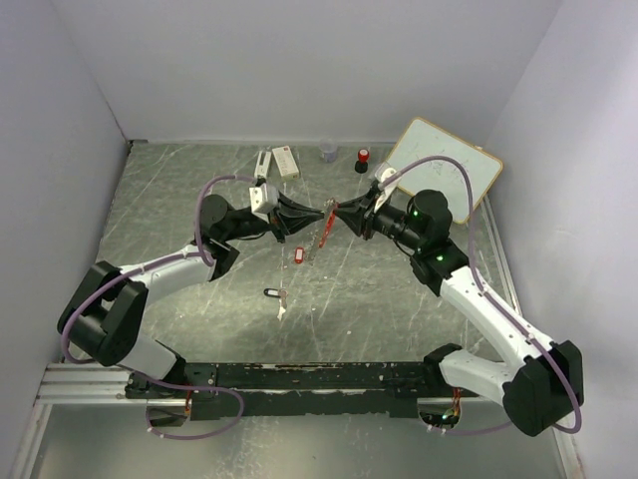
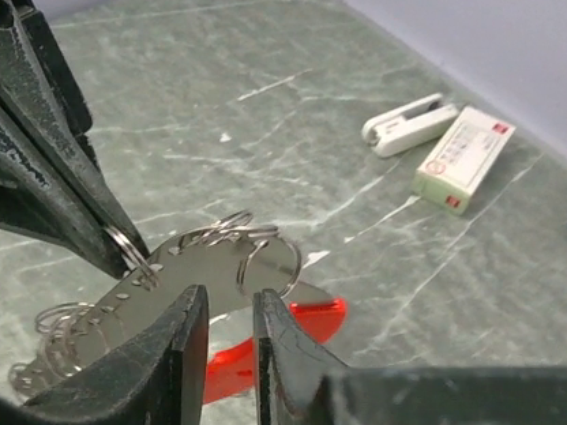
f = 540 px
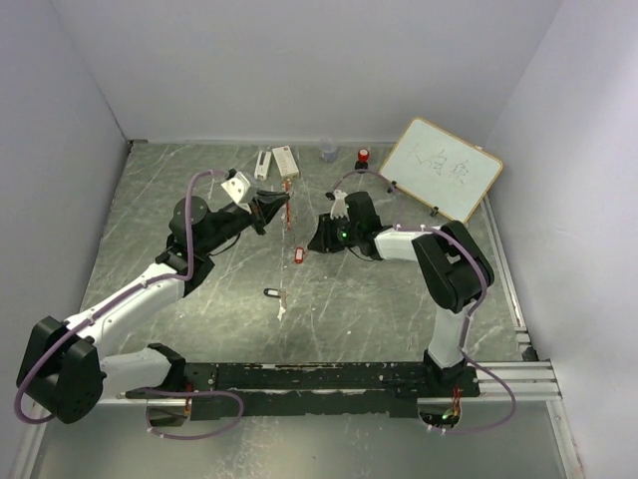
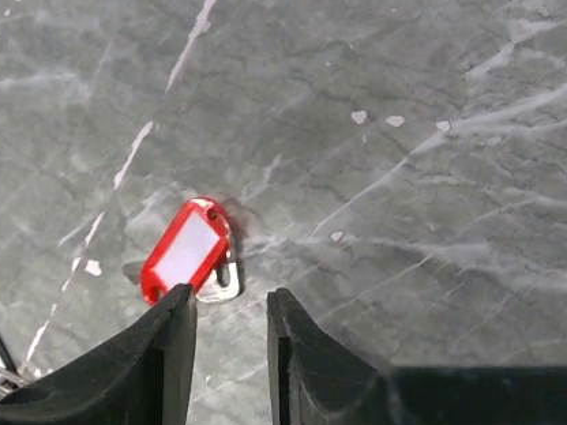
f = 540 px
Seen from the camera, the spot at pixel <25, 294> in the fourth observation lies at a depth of 23.1 cm.
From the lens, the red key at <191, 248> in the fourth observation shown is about 18.0 cm away.
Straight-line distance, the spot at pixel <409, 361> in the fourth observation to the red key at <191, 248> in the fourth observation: 7.8 cm.
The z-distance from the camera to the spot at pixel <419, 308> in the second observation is 46.6 cm.
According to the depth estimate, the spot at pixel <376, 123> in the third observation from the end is 56.9 cm from the camera.
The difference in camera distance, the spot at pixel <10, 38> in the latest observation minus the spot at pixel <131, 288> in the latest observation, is 3.7 cm.
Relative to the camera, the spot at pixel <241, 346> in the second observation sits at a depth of 21.6 cm.
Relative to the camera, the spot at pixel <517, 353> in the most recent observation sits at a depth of 13.7 cm.
